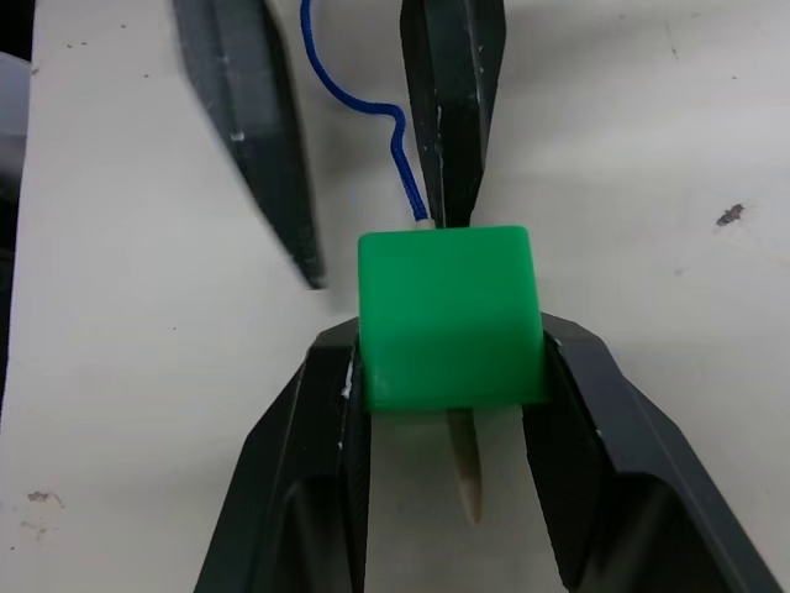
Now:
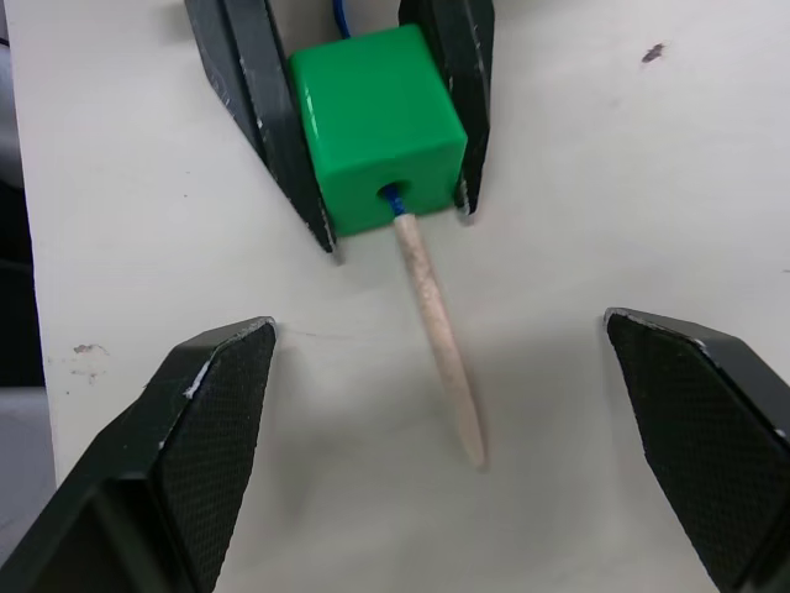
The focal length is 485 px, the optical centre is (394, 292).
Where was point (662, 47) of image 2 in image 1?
[742, 209]
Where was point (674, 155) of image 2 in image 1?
[745, 347]
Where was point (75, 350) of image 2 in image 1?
[30, 497]
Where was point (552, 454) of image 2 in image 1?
out of view
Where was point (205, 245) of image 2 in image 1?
[188, 389]
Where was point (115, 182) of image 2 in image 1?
[105, 299]
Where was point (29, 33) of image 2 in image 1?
[50, 119]
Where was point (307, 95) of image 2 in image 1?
moved
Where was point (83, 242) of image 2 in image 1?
[61, 366]
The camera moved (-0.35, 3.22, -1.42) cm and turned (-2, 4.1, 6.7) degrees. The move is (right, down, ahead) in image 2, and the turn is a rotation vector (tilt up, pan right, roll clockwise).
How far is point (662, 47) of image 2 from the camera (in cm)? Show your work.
Same point in image 1: (742, 209)
Lens distortion: small
With the camera's turn undone = (742, 209) rotated by (2, -4.1, -6.7) degrees = (682, 159)
Parallax in y = 159 - 47 = 112 px
Pixels from centre = 159 - 292 = -133 px
Depth = (focal length * move down - pixels from centre * move ahead) / parallax = (485 * 3.22 - (-133) * (-1.42)) / 112 = (1561.7 - 188.86) / 112 = 1372.84 / 112 = 12.3 cm
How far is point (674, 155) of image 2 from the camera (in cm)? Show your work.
Same point in image 1: (745, 347)
Lens distortion: small
With the camera's turn undone = (745, 347) rotated by (2, -4.1, -6.7) degrees = (697, 290)
Parallax in y = 290 - 155 = 135 px
Pixels from centre = 290 - 292 = -2 px
Depth = (focal length * move down - pixels from centre * move ahead) / parallax = (485 * 3.22 - (-2) * (-1.42)) / 135 = (1561.7 - 2.84) / 135 = 1558.86 / 135 = 11.5 cm
